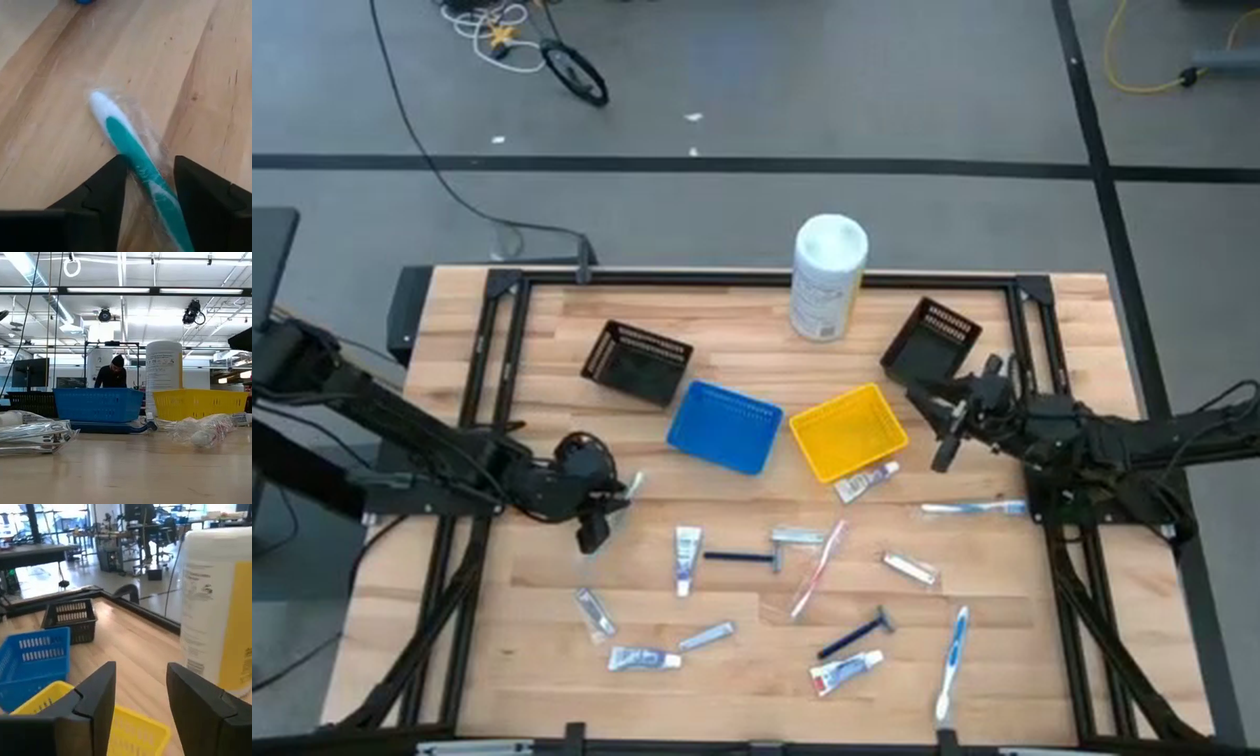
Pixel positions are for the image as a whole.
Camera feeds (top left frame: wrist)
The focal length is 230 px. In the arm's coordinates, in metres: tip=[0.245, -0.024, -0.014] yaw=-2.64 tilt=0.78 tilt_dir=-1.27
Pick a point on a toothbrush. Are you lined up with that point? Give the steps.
Toothbrush: pixel (131, 151)
Where the gripper would land, going straight down: (150, 167)
Offset right in the image ≈ -0.011 m
Offset up in the image ≈ 0.006 m
Image right, in the arm's axes = (cos(yaw), sin(yaw)) = (cos(-2.64), sin(-2.64)) = (-0.877, -0.481)
Image up, in the arm's axes = (-sin(yaw), cos(yaw)) = (0.481, -0.877)
Move = offset right × image right + offset up × image up = -0.011 × (-0.877, -0.481) + 0.006 × (0.481, -0.877) = (0.013, 0.000) m
Target = tip + move = (0.245, -0.024) + (0.013, 0.000) = (0.258, -0.024) m
Distance to move = √(0.013² + 0.000²) = 0.013 m
Lined up (within 0.02 m)? 0.013 < 0.02, so yes
